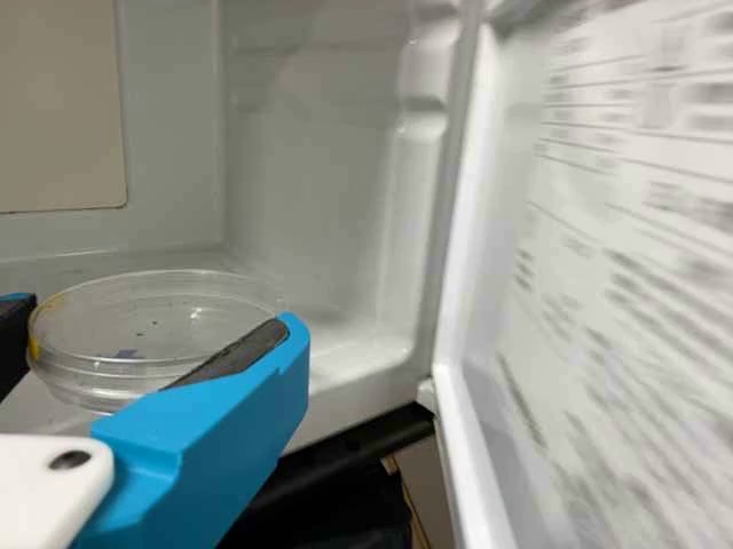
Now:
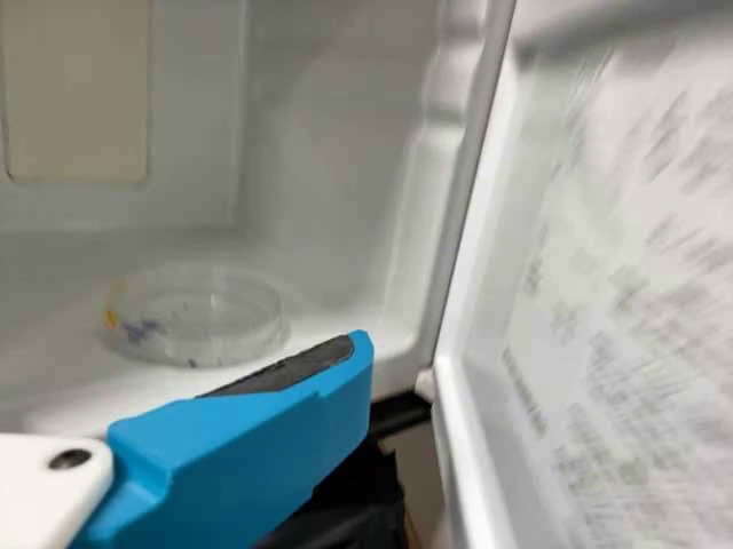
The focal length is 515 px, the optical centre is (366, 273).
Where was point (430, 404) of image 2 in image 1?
[432, 415]
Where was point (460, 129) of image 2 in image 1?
[443, 119]
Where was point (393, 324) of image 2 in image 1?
[388, 332]
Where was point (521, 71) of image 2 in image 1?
[500, 47]
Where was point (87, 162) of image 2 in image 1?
[62, 186]
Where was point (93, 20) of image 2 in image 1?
[55, 38]
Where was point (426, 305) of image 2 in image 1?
[420, 310]
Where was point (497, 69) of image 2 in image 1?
[473, 47]
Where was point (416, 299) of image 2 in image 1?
[409, 303]
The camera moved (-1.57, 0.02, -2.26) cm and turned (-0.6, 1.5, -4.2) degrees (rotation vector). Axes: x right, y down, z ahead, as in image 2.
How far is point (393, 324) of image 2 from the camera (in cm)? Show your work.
Same point in image 1: (388, 332)
Lens distortion: small
Without the rotation = (388, 332) rotated by (0.6, -1.5, 4.2) degrees = (370, 327)
Disparity in x = 370 - 393 = -23 px
Pixels from centre = 370 - 366 = 4 px
Depth = (focal length * move right - pixels from centre * move ahead) / disparity = (515 * (-1.57) - 4 * (-2.26)) / (-23) = (-808.55 - (-9.04)) / (-23) = -799.51 / (-23) = 34.8 cm
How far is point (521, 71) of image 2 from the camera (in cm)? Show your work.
Same point in image 1: (500, 47)
Lens distortion: small
Without the rotation = (500, 47) rotated by (0.6, -1.5, 4.2) degrees = (503, 52)
Disparity in y = 52 - 71 = -19 px
Pixels from centre = 52 - 273 = -221 px
Depth = (focal length * move down - pixels from centre * move ahead) / disparity = (515 * 0.02 - (-221) * (-2.26)) / (-19) = (10.3 - 499.46) / (-19) = -489.16 / (-19) = 25.7 cm
